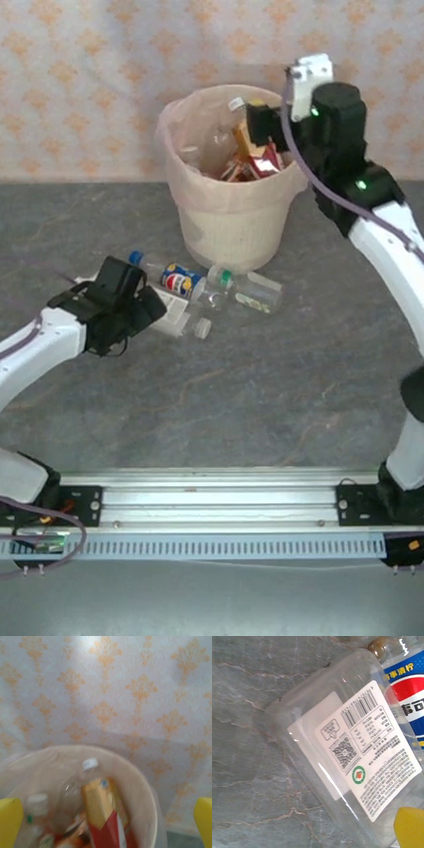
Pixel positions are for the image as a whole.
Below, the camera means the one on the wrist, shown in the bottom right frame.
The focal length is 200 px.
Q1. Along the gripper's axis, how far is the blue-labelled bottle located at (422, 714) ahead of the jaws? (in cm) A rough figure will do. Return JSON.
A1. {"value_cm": 9}

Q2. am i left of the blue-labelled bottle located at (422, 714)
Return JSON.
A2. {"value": true}

